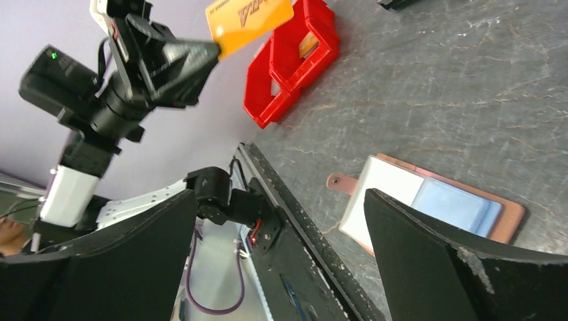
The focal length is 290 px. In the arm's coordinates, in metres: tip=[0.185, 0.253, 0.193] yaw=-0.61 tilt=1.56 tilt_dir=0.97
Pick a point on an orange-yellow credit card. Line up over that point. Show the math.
Orange-yellow credit card: pixel (241, 19)
Where the gripper would land: (470, 262)
Offset right in the picture ≈ -0.016 m
Offset up in the picture ≈ 0.180 m
Picture right, in the arm's axes = (cos(yaw), sin(yaw)) = (cos(-0.61), sin(-0.61)) = (0.820, -0.573)
Picture up, in the arm's axes = (-sin(yaw), cos(yaw)) = (0.573, 0.820)
Move = offset right * picture right + offset up * picture up = -0.016 * (0.820, -0.573) + 0.180 * (0.573, 0.820) = (0.090, 0.157) m
New position = tip + move = (0.185, 0.253) + (0.090, 0.157) = (0.275, 0.410) m
Distance to move = sqrt(0.090^2 + 0.157^2) = 0.181 m
Lined up to begin with (within 0.02 m)? 0.181 >= 0.02, so no
